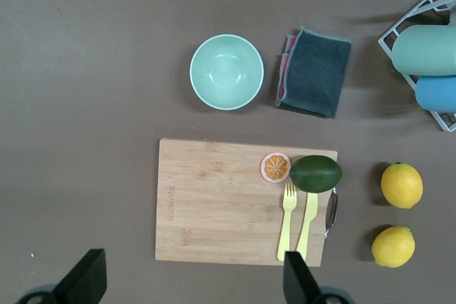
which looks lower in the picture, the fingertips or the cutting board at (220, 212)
The fingertips.

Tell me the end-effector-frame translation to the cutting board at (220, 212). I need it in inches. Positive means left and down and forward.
(-0.8, 4.3, 15.8)

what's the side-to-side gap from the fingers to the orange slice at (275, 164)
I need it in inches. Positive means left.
-4.8

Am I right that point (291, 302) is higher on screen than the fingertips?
No.

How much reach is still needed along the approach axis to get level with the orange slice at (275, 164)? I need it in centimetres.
39.5

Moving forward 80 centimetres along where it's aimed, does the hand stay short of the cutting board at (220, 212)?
No.

